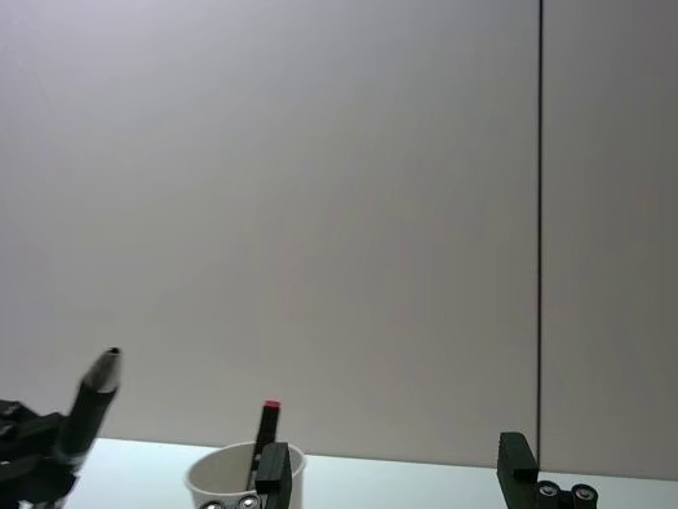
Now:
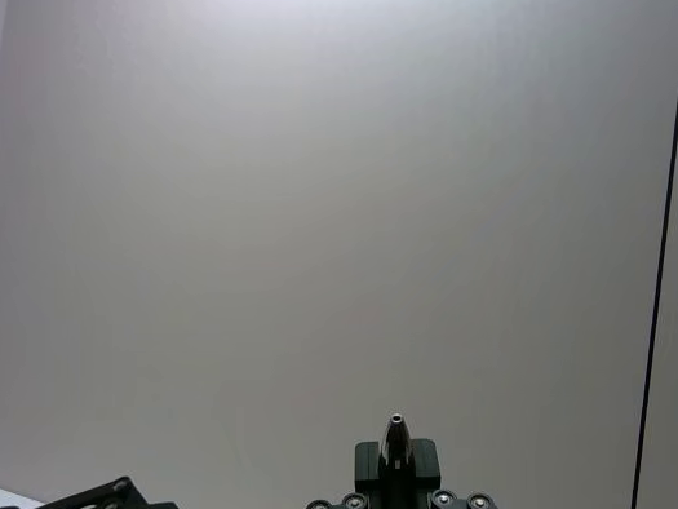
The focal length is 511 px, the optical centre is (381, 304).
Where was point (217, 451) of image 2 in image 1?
[174, 353]
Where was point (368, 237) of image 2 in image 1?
[266, 124]
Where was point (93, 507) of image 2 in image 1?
moved
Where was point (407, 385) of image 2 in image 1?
[330, 259]
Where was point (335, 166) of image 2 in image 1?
[218, 56]
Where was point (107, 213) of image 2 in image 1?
[0, 148]
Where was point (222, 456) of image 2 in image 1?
[180, 357]
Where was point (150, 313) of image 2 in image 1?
[75, 240]
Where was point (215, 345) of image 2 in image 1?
[146, 258]
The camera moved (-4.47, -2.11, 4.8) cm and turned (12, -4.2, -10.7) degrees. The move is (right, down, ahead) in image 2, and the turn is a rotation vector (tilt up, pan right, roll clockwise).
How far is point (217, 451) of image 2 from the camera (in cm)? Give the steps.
In image 1: (174, 353)
Lens distortion: small
With the camera's turn undone = (174, 353) rotated by (-12, 4.2, 10.7) degrees = (195, 424)
Parallax in y = 424 - 451 = -27 px
Pixels from centre = 424 - 304 = 120 px
Depth = (focal length × move down - pixels from centre × move ahead) / parallax = (511 × (-2.11) - 120 × 4.8) / (-27) = (-1078.21 - 576) / (-27) = -1654.21 / (-27) = 61.3 cm
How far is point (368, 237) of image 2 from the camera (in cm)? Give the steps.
In image 1: (266, 124)
Lens distortion: small
With the camera's turn undone = (266, 124) rotated by (-12, 4.2, 10.7) degrees = (333, 225)
Parallax in x = 333 - 368 = -35 px
Pixels from centre = 333 - 381 = -48 px
Depth = (focal length × move right - pixels from centre × move ahead) / parallax = (511 × (-4.47) - (-48) × 4.8) / (-35) = (-2284.17 - (-230.4)) / (-35) = -2053.77 / (-35) = 58.7 cm
